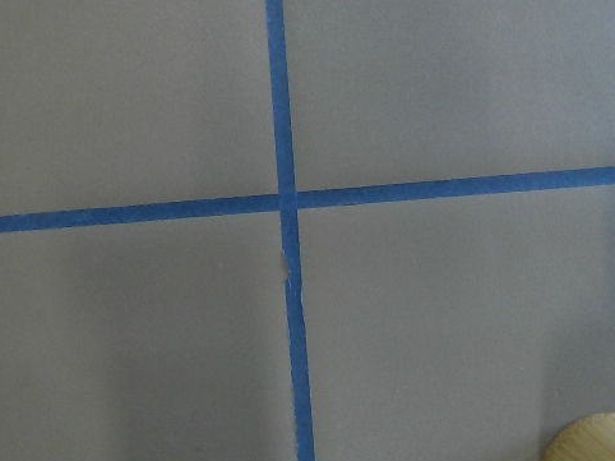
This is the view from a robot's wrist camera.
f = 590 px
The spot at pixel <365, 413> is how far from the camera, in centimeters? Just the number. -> 34.1
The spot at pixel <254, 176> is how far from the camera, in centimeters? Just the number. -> 34.0
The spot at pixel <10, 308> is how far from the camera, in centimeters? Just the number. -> 34.8
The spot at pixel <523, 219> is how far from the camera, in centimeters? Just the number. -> 33.5
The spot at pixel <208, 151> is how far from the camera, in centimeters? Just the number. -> 34.1
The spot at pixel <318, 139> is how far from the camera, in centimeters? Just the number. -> 33.9
